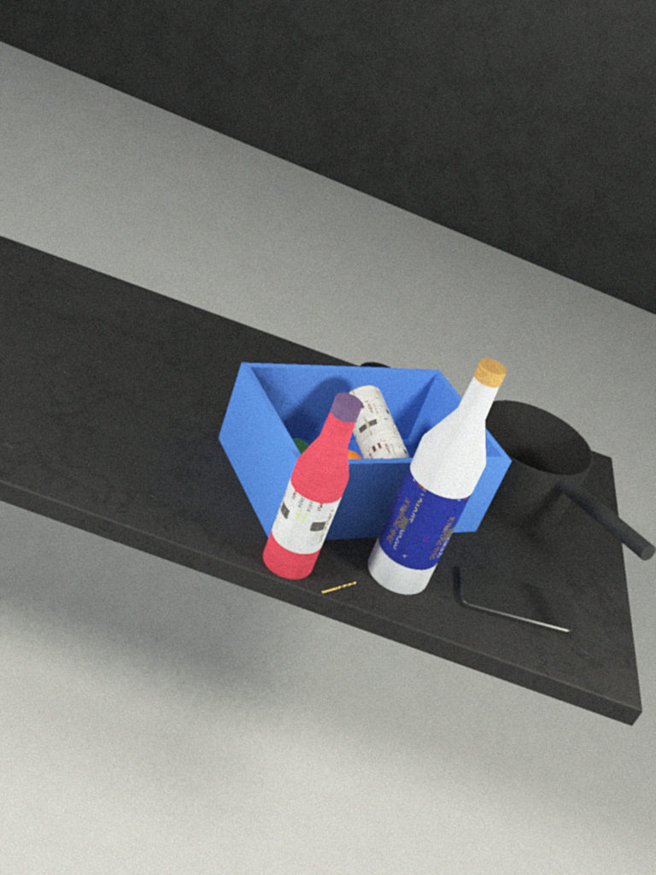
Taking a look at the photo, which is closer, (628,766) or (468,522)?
(468,522)

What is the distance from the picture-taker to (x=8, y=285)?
1502 mm

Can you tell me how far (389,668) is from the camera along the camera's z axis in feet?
7.357

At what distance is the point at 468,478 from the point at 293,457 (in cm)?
19.8

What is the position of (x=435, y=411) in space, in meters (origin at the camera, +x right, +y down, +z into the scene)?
(0.148, -0.036, 1.431)

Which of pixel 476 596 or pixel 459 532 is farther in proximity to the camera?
pixel 459 532

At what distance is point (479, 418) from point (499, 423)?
403mm

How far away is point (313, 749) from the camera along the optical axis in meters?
2.004

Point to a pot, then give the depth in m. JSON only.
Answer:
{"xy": [542, 490], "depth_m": 1.367}

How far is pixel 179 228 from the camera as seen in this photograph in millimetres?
3683

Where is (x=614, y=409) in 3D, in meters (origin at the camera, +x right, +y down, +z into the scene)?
(0.992, -0.096, 3.578)

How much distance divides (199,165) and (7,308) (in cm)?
291.5

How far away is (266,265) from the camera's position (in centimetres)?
365.7

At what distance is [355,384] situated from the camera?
1.380 m

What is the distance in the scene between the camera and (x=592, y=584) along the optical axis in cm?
134.8

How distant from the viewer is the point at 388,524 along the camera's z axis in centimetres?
119.8

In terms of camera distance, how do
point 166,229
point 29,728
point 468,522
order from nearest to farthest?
1. point 468,522
2. point 29,728
3. point 166,229

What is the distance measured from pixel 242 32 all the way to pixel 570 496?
355.8 cm
